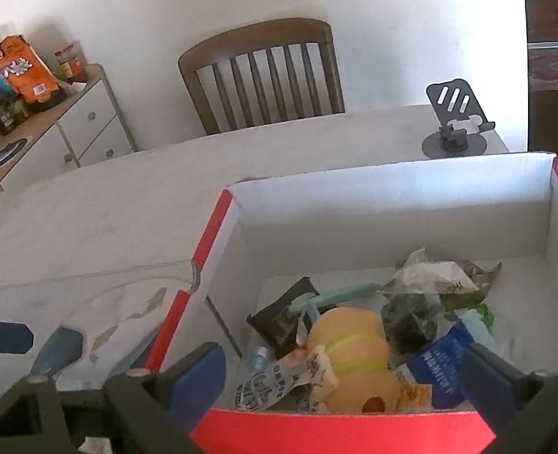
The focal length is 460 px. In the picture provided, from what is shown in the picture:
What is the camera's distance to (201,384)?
0.368 feet

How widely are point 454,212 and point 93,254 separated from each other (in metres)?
0.460

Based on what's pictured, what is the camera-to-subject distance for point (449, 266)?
0.333 metres

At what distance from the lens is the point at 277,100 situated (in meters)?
1.358

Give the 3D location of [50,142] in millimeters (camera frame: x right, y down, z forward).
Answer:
(-612, -223, 1118)

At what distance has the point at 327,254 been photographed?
425mm

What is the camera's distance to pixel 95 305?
0.510 metres

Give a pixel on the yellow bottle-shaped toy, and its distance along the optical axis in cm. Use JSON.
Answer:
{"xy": [355, 365], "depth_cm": 23.7}

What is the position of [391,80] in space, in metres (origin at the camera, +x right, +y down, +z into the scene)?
(0.324, -0.437, 1.300)

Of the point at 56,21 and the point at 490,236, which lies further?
the point at 56,21

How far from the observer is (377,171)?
1.196 feet

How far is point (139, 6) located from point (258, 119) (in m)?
0.518

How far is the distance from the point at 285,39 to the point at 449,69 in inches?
19.11

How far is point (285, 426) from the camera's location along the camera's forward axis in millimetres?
222

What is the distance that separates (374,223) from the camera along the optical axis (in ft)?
1.295

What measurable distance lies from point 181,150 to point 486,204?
0.533 meters

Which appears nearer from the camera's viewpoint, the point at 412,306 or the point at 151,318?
the point at 412,306

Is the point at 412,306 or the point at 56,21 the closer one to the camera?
the point at 412,306
